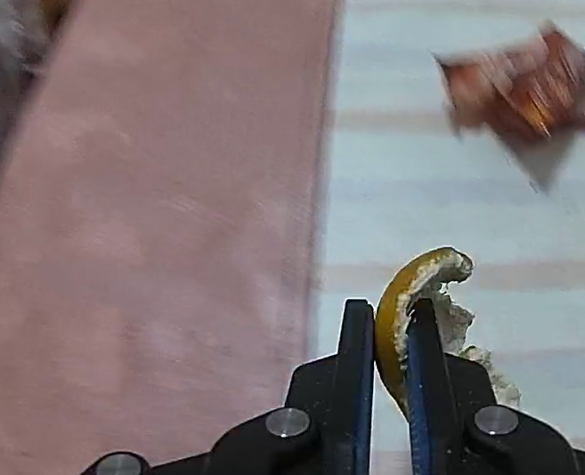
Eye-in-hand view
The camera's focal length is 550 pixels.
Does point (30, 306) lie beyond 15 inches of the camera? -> no
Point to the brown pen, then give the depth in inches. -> brown pen not visible
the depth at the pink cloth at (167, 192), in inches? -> 10.3
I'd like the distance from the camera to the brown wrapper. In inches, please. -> 8.6
